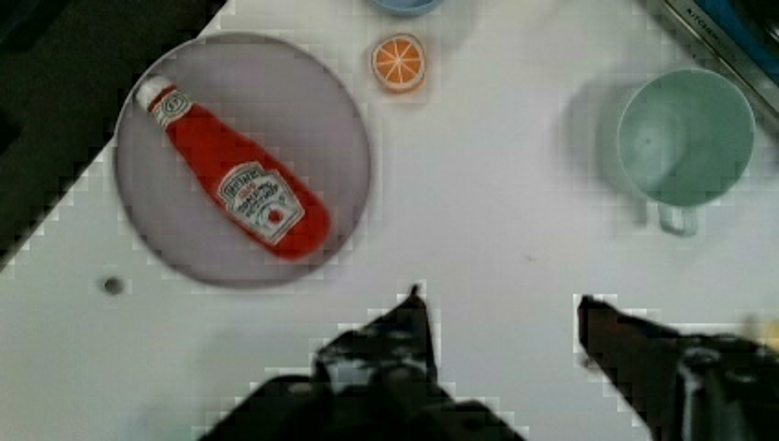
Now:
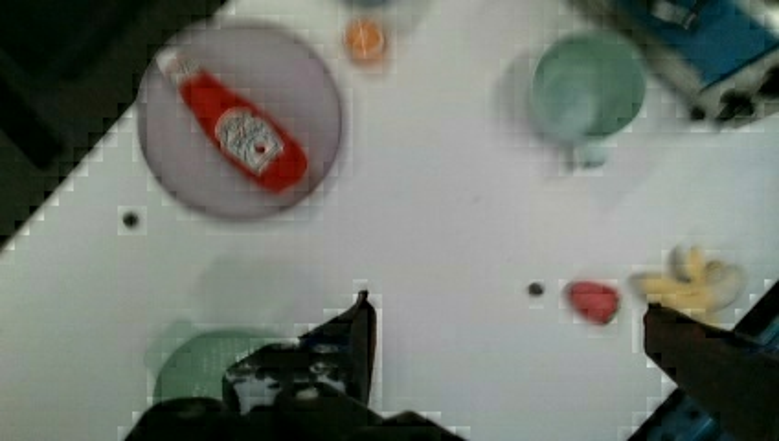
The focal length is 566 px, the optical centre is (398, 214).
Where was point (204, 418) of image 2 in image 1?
on the gripper
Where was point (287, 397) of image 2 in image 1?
on the gripper
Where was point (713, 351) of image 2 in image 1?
on the gripper
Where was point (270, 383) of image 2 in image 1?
on the gripper
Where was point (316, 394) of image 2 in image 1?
on the gripper
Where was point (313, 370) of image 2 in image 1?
on the gripper
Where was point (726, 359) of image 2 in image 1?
on the gripper
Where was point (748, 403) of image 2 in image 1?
on the gripper
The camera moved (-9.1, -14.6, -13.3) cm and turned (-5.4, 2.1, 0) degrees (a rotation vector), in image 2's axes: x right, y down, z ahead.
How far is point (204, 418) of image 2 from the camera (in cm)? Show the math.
In image 1: it moves with the camera, so can't triangulate
Estimated depth ≈ 9.0 cm
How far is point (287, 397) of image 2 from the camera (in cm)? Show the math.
In image 1: it moves with the camera, so can't triangulate
Estimated depth ≈ 9.8 cm
